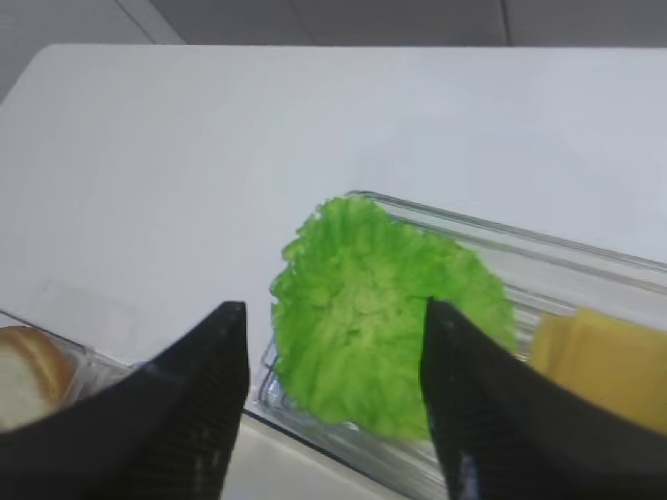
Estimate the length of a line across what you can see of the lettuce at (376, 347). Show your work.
Physical size ≈ 11.8 cm
Opposite edges: (341, 422), (431, 232)
Apparent size = √((431 − 341)² + (422 − 232)²) = 210 px
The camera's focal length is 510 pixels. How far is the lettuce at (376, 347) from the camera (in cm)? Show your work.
Depth = focal length × physical size ÷ apparent size = 510 × 11.8 ÷ 210 = 28.7 cm
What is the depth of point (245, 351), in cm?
11.7
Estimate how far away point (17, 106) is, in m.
0.661
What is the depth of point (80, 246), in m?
0.489
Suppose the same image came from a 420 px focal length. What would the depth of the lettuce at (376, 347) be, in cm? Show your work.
Depth = focal length × physical size ÷ apparent size = 420 × 11.8 ÷ 210 = 23.6 cm
